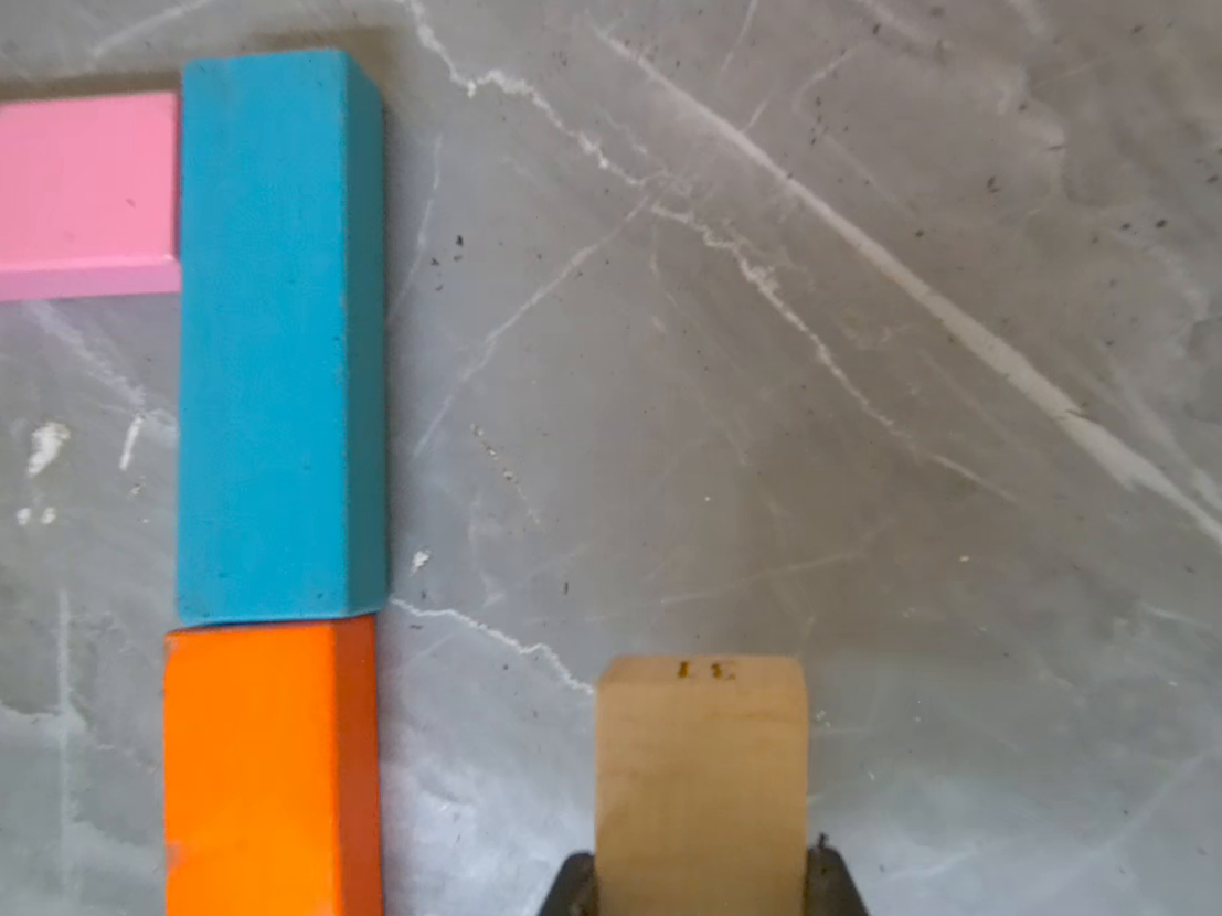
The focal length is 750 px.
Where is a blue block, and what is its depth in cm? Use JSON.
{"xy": [278, 118], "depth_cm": 12.7}
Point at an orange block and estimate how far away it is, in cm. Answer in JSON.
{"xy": [271, 693], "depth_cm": 12.1}
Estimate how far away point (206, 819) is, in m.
0.120
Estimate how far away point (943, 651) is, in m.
0.130
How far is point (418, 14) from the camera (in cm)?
14.4
